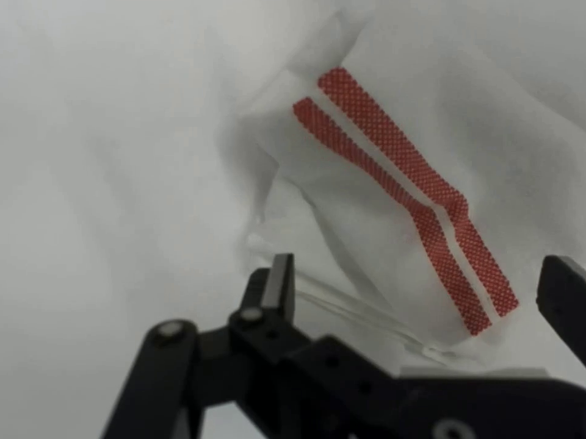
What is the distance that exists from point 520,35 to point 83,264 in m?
0.251

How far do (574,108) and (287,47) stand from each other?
14.3cm

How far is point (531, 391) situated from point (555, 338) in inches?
7.21

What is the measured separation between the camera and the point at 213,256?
247 millimetres

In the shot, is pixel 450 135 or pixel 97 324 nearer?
pixel 450 135

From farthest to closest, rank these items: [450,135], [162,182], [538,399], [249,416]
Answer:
[162,182]
[450,135]
[249,416]
[538,399]

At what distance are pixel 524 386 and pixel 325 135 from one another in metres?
0.146

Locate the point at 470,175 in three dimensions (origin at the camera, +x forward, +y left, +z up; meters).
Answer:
(0.210, -0.086, 0.021)

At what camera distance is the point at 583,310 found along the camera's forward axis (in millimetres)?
126

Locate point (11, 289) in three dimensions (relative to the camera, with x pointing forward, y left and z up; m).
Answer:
(0.261, 0.154, -0.039)

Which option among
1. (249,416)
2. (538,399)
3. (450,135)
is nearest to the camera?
(538,399)

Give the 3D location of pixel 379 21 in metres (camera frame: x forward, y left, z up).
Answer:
(0.198, -0.039, 0.089)

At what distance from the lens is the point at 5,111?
0.766ft

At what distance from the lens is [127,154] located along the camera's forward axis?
23.5cm

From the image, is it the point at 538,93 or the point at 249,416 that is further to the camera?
the point at 538,93

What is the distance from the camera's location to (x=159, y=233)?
24.5cm

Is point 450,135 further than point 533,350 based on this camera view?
No

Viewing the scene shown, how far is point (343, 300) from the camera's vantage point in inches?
9.67

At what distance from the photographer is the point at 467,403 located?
8.6 centimetres

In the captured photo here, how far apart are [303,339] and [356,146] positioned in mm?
123

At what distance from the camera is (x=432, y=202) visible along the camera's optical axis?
212mm

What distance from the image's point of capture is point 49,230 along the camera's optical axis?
9.83 inches

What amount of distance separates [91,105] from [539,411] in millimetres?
226
